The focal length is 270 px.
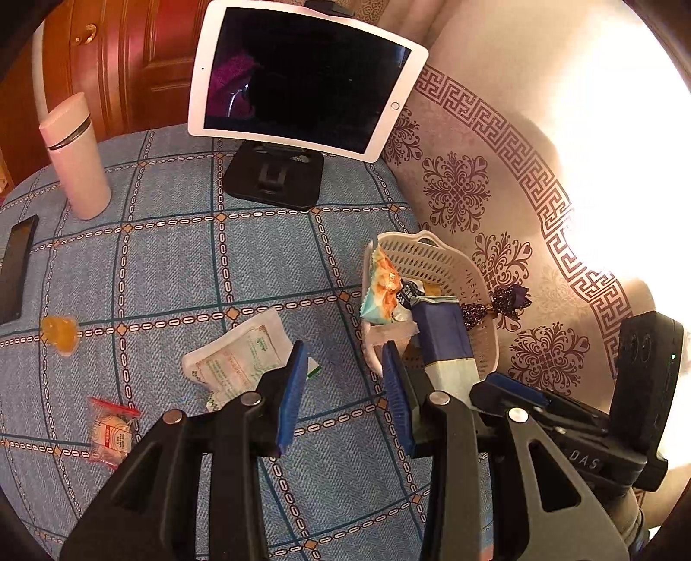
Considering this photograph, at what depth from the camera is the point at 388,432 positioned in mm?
245

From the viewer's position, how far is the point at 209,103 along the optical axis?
21.0cm

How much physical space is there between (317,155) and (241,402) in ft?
1.35

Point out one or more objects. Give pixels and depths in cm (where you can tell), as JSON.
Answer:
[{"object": "small red-edged pack", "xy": [110, 434]}, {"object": "white tablet", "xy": [302, 77], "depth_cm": 21.1}, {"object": "pink bottle", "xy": [77, 159]}, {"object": "orange candy", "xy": [58, 330]}, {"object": "dark phone", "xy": [17, 268]}, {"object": "basket", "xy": [457, 268], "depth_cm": 31.1}]

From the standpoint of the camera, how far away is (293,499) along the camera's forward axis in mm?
184

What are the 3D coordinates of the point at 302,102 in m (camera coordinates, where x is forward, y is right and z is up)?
(0.236, -0.043, 0.194)

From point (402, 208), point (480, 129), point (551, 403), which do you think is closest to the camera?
point (551, 403)

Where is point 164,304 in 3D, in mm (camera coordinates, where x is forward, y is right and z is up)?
(227, -182, -22)

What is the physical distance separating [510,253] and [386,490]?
298mm

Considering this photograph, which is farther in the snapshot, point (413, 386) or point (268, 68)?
point (268, 68)

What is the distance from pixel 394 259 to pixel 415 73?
0.727 feet

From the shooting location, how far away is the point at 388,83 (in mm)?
225

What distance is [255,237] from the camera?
0.982 ft

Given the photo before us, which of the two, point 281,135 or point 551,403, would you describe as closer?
point 551,403

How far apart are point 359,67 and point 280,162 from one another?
6.49 inches

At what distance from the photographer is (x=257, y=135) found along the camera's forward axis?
257mm

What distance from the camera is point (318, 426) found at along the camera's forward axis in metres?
0.23

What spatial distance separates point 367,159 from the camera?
1.003 ft
